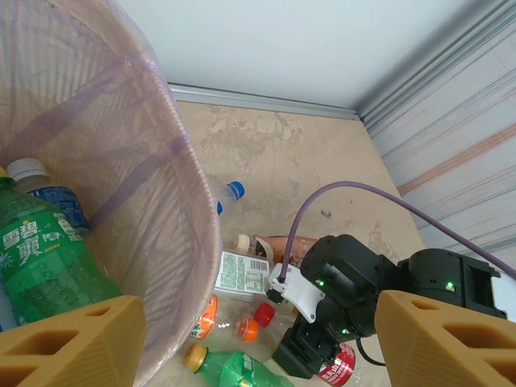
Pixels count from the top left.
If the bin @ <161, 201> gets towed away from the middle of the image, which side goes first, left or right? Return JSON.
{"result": "left"}
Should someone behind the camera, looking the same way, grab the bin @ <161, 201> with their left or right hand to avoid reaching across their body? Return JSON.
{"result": "left"}
